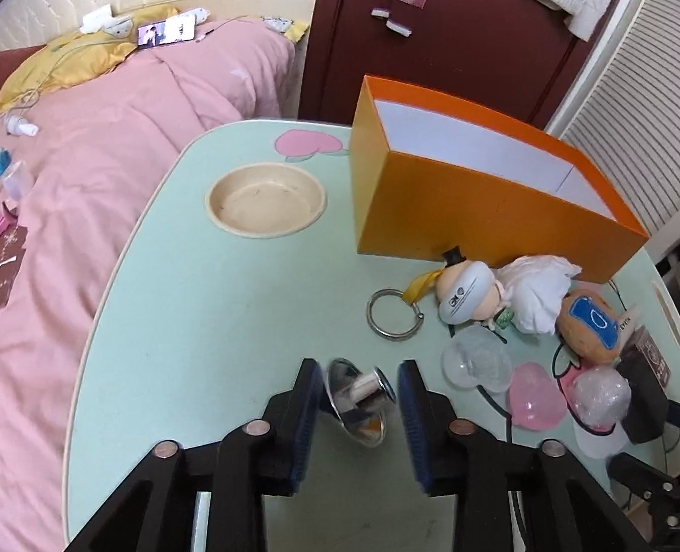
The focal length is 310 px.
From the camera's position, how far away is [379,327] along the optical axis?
145mm

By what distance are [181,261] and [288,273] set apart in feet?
0.198

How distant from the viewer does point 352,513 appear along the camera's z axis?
9.4 centimetres

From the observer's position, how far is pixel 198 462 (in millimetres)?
66

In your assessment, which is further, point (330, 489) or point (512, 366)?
point (512, 366)

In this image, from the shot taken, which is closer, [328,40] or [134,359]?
[134,359]

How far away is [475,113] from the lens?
0.217 metres

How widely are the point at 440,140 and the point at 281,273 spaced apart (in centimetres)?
18.5

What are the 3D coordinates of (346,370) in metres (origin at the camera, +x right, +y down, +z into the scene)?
(0.002, 0.037, 0.118)

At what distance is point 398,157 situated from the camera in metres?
0.127

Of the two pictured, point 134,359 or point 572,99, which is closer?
point 134,359

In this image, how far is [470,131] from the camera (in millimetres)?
231

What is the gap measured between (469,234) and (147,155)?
328 millimetres

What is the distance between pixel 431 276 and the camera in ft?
0.508

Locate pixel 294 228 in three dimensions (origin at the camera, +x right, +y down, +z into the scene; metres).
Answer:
(-0.027, -0.028, 0.179)

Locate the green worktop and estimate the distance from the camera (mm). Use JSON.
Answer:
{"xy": [183, 356], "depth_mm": 123}

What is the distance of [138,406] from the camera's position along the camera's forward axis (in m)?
0.104

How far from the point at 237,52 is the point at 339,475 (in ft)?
2.055
